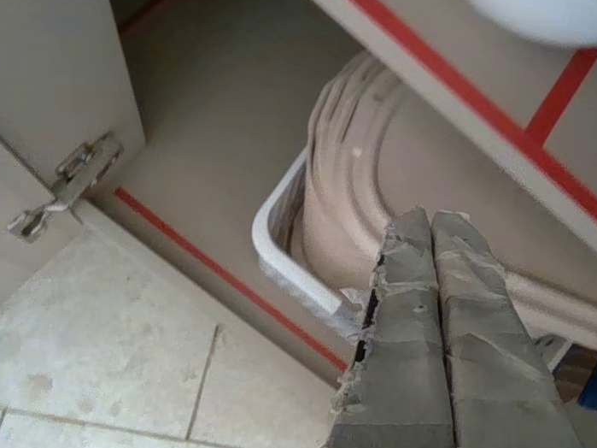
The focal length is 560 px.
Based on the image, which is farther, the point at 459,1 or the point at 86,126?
the point at 86,126

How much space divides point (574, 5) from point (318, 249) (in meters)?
0.287

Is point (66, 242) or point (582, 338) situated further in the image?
point (66, 242)

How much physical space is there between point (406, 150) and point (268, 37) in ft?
1.344

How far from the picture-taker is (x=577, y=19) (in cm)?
16.7

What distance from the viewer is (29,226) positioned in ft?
1.597

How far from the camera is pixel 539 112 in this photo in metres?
0.218

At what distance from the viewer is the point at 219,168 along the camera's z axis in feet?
2.038

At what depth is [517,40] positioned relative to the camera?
0.725ft

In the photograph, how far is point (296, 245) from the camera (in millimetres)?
442

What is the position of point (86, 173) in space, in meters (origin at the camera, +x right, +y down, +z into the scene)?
(-0.172, -0.040, 0.494)

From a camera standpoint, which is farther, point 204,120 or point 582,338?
point 204,120

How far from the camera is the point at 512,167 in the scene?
22.1cm

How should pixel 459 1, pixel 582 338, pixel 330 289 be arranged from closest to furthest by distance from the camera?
pixel 459 1
pixel 582 338
pixel 330 289

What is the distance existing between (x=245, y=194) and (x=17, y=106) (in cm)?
28.0

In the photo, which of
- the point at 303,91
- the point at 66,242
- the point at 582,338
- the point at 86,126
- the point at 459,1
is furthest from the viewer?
the point at 303,91

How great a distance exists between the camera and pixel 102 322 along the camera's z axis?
2.116 feet

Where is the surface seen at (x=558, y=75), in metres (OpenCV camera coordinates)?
(0.109, -0.062, 0.223)

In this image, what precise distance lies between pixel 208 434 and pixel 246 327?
0.170 m

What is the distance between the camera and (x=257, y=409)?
653 millimetres

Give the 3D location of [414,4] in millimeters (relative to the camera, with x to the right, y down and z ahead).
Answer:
(45, -84, 215)

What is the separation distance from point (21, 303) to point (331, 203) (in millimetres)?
451

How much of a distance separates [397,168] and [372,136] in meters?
0.023
